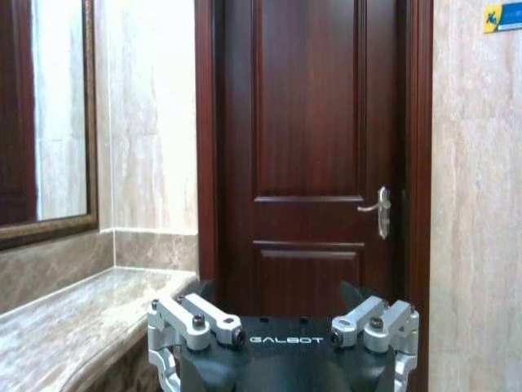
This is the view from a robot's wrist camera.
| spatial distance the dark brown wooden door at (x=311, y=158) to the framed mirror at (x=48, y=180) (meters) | 1.121 |
